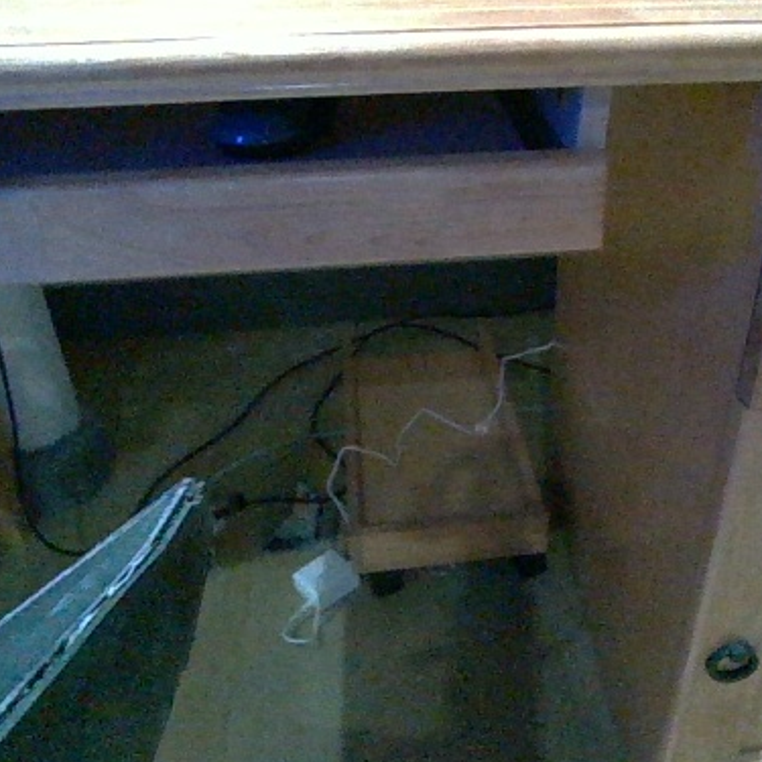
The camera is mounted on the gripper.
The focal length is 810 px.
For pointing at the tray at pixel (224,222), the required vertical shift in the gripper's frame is down.
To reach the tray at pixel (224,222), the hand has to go left.
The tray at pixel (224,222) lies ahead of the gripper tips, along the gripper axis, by 10.1 inches.
